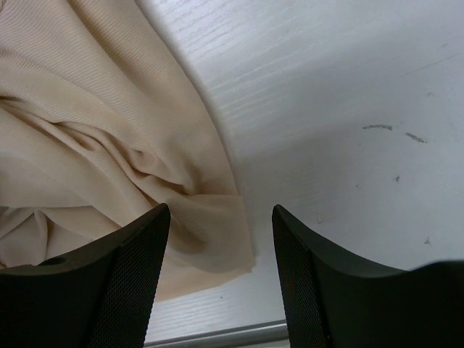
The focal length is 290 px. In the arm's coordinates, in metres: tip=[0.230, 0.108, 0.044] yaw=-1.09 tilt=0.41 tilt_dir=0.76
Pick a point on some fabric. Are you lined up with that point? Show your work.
Fabric: at (109, 134)
Where the gripper would land: (227, 183)
Gap right in the picture: about -0.066 m
Gap up in the picture: about 0.031 m
Picture right, in the arm's axes = (cos(yaw), sin(yaw)) = (cos(-1.09), sin(-1.09)) = (0.462, -0.887)
Picture up, in the arm's axes = (-sin(yaw), cos(yaw)) = (0.887, 0.462)
Move = gap right * picture right + gap up * picture up = -0.066 * (0.462, -0.887) + 0.031 * (0.887, 0.462) = (-0.003, 0.073) m
Goal = tip + move = (0.230, 0.108) + (-0.003, 0.073) = (0.227, 0.181) m
Length of the move = sqrt((-0.003)^2 + 0.073^2) = 0.073 m
Lined up (within 0.02 m)? 0.073 >= 0.02, so no
